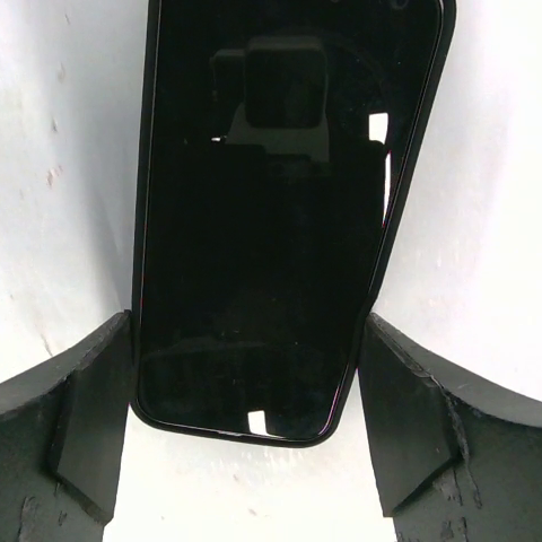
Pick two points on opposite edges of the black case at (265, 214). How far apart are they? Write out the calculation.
Actual span ≈ 7.9 cm
Edges: (138, 205), (396, 225)
Span in pixels = sqrt((396 - 138)^2 + (225 - 205)^2) = 259 px
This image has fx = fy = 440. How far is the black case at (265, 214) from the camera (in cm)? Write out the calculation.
Depth = focal length * actual span / span in pixels = 440 * 7.9 / 259 = 13.4 cm
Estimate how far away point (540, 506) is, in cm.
5.8
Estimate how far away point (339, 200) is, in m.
0.13
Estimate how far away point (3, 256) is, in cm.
15.5
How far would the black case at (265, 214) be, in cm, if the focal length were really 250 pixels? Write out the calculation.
Depth = focal length * actual span / span in pixels = 250 * 7.9 / 259 = 7.6 cm
